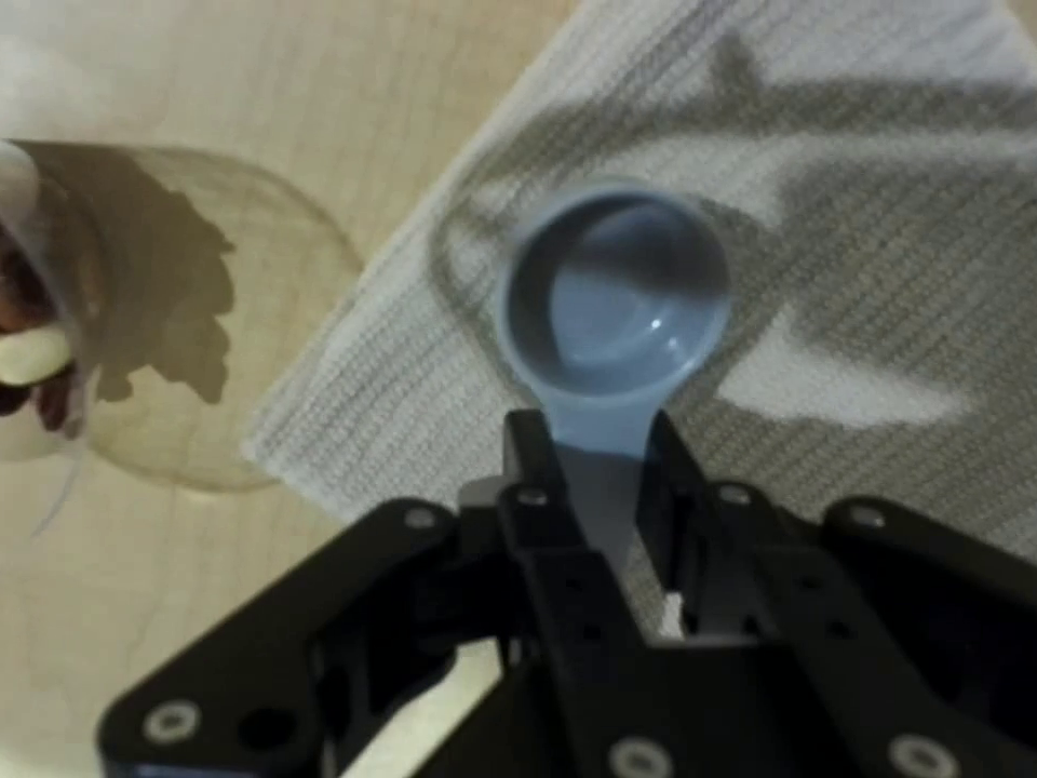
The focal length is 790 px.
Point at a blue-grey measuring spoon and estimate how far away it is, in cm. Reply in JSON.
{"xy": [610, 300], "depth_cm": 15.7}
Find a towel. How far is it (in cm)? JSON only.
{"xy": [884, 149], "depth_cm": 16.5}
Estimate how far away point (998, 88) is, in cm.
16.0
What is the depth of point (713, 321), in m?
0.15
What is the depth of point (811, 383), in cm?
18.8
